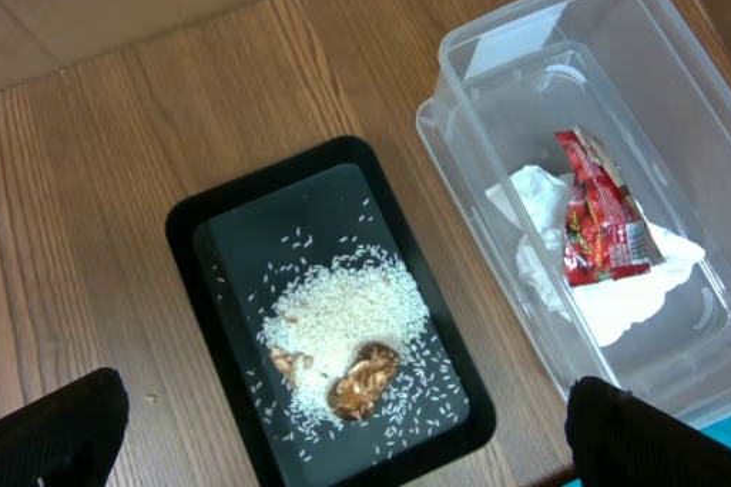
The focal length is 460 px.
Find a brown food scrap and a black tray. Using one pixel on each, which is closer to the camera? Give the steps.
Brown food scrap: pixel (355, 393), depth: about 38.0 cm
Black tray: pixel (321, 192), depth: about 42.3 cm
Depths: 38.0 < 42.3
Answer: brown food scrap
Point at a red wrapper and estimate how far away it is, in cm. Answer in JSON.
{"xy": [609, 247], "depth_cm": 35.9}
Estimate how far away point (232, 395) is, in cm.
38.4
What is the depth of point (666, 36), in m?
0.366
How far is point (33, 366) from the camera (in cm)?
39.0
